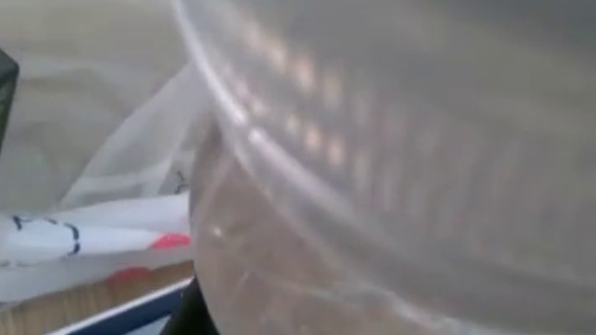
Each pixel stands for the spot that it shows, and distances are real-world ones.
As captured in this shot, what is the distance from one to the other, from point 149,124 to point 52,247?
6.59 inches

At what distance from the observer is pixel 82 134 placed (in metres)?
0.366

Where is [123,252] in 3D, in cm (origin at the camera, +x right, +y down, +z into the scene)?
(-7.7, 3.8, 25.2)

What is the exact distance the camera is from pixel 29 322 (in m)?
0.288

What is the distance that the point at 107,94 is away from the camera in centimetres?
39.0

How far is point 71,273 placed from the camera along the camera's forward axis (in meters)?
0.252

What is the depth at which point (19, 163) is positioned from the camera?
0.334 metres

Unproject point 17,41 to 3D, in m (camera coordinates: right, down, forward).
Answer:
(-0.166, -0.075, 0.357)

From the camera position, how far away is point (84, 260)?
9.74 inches

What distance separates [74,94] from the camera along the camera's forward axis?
375 mm

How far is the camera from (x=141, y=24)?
0.399 metres

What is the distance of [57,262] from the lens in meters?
0.241

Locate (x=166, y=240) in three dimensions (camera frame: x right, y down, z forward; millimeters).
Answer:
(-61, 35, 263)
